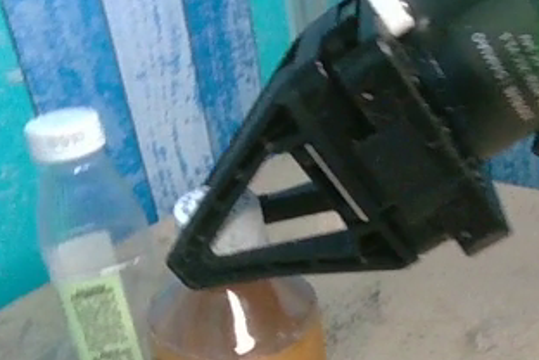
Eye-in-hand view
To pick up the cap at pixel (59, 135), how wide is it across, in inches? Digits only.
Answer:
1.5
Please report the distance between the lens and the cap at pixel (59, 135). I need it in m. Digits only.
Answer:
0.350
